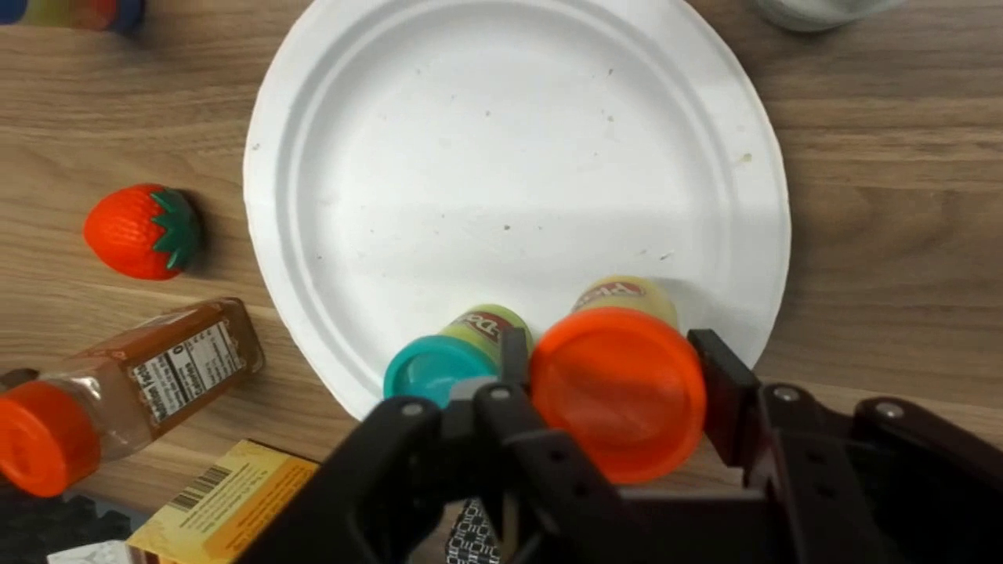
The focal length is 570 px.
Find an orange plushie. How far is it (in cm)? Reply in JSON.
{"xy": [137, 232], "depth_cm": 25.6}
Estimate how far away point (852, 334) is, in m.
0.213
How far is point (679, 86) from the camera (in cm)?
18.8
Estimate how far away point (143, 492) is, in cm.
38.9
